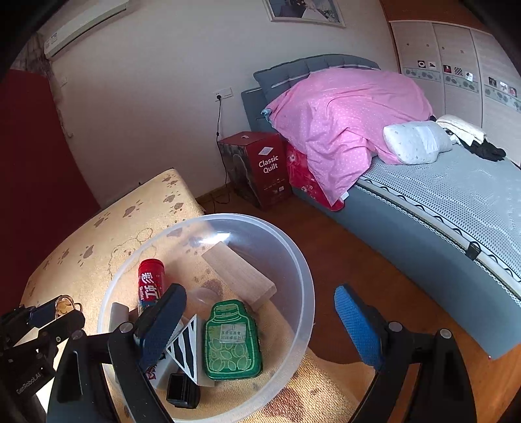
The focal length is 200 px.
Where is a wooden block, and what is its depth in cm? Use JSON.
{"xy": [252, 287], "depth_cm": 17.3}
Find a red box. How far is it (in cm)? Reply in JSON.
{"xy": [254, 157], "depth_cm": 124.7}
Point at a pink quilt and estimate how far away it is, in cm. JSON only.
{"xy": [333, 115], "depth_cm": 82.2}
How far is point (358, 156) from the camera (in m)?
0.830
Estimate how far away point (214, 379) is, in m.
0.113
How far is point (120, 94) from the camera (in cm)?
102.0
